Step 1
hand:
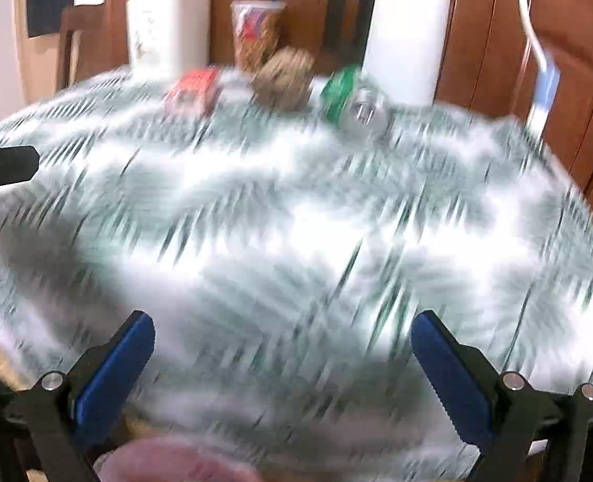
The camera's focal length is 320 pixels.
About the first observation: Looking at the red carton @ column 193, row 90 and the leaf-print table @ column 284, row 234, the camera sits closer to the leaf-print table.
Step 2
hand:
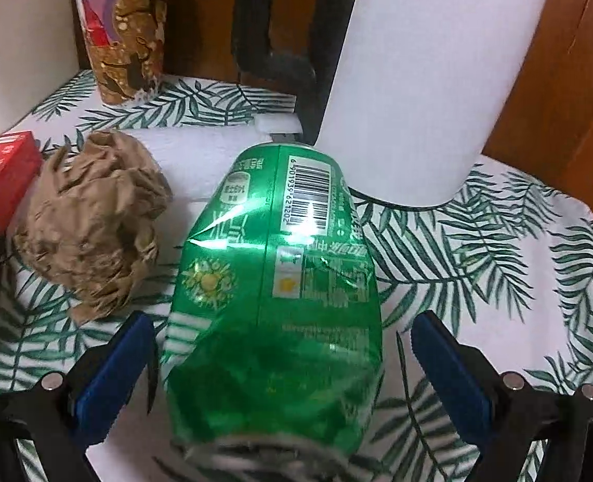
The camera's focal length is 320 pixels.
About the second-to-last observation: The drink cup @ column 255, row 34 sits 41.6 cm from the camera.
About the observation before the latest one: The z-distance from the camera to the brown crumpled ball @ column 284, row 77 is 31.0 cm.
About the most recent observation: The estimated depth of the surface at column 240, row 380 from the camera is 8.5 cm.
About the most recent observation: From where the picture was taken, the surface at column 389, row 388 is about 13.0 cm away.
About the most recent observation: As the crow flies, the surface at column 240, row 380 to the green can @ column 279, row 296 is 4.2 cm.
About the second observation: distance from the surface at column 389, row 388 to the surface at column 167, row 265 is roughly 12.1 cm
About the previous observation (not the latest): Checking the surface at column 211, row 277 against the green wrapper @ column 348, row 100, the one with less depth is the surface at column 211, row 277.
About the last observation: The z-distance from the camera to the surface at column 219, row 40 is 24.6 cm.
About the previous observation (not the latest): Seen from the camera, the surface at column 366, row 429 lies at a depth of 21.4 cm.
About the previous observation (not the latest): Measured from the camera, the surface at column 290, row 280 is 16.0 cm away.
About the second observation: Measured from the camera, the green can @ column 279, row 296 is 12.1 cm away.
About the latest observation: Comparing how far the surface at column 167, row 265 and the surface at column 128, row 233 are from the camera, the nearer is the surface at column 128, row 233.
